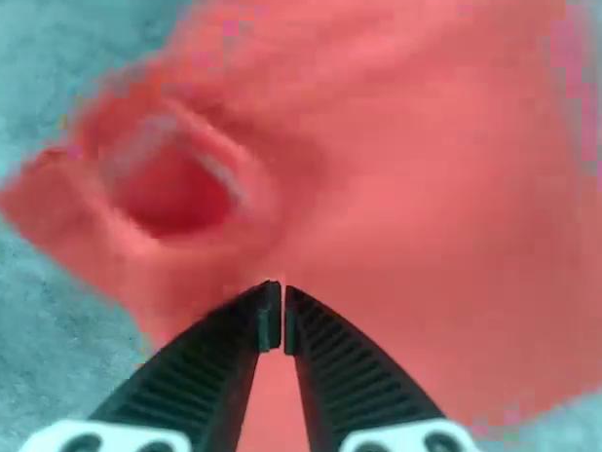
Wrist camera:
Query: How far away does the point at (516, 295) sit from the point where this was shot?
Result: 6.5 inches
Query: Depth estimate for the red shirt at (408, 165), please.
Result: 5.6 inches
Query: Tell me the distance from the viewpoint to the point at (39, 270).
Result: 6.4 inches
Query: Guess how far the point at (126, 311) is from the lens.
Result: 6.5 inches
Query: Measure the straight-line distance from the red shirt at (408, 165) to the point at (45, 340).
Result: 6.1 inches
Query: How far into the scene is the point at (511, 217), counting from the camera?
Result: 6.0 inches
